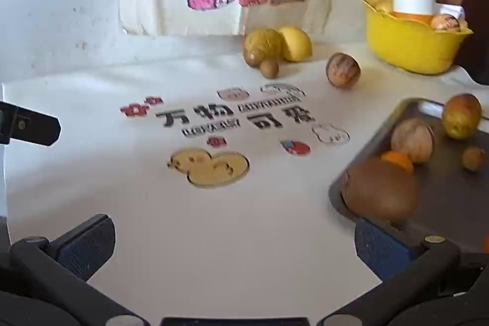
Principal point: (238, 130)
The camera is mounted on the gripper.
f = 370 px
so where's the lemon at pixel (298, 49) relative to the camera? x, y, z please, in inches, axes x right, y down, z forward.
[3.8, -4.7, 21.7]

